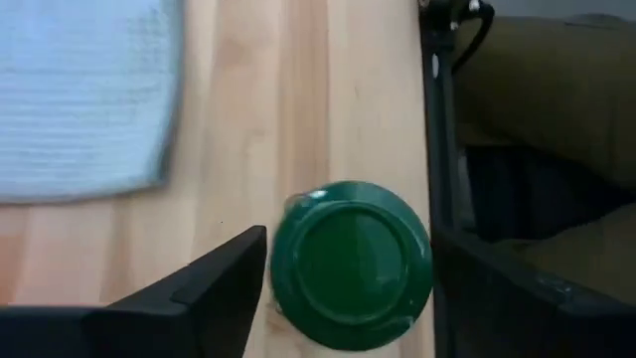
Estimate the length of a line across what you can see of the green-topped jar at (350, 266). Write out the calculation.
Actual size: about 4.4 cm
Edges: (270, 266), (432, 266)
Apparent size = 432 - 270 = 162 px
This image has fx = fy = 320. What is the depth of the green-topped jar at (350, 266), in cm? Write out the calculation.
Distance = focal length * actual size / apparent size = 320 * 4.4 / 162 = 8.7 cm
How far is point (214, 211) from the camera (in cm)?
19.0
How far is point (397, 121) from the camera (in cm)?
21.4
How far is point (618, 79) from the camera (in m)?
0.331
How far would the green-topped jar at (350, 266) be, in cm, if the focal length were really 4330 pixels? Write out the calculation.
Distance = focal length * actual size / apparent size = 4330 * 4.4 / 162 = 117.6 cm
